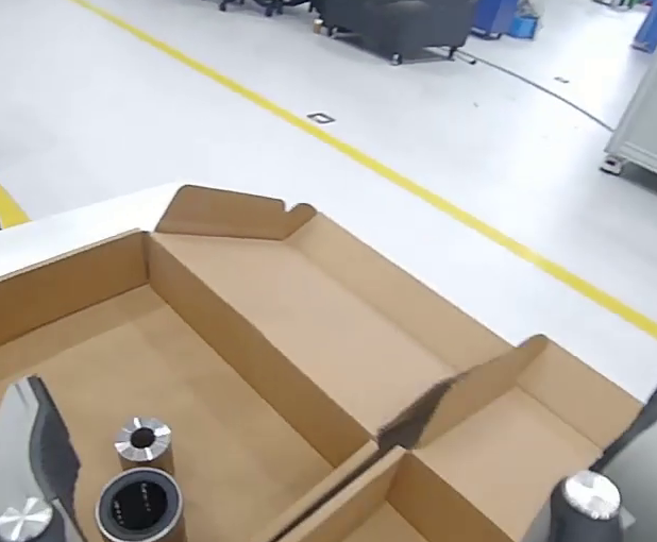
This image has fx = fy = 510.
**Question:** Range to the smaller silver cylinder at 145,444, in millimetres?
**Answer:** 358 millimetres

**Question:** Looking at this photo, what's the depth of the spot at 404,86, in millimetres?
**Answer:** 3051 millimetres

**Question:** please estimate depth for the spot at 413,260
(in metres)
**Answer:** 1.664 metres

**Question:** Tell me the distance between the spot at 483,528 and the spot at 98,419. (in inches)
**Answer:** 12.3 inches

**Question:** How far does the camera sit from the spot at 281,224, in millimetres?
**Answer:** 644 millimetres

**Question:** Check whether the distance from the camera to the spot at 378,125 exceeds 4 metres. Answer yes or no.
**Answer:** no

